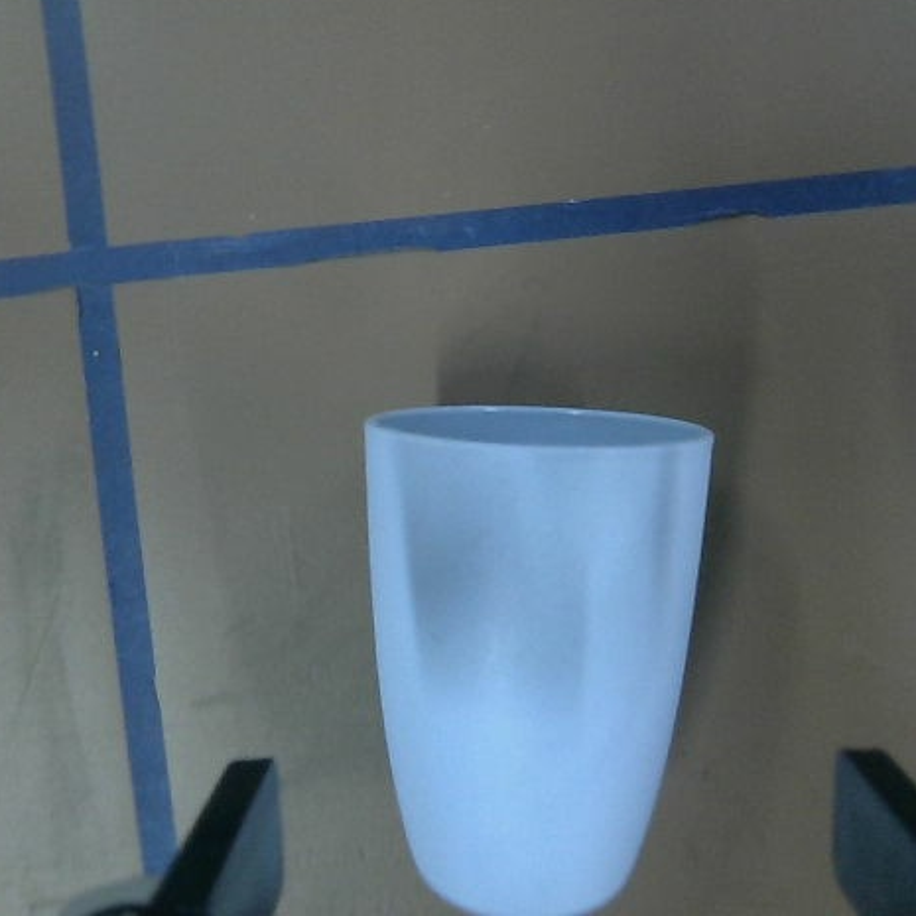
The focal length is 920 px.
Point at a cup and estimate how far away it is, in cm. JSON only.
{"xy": [538, 639], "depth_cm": 18.6}
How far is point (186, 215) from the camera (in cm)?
24.4
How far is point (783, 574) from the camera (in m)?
0.252
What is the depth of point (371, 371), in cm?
24.7
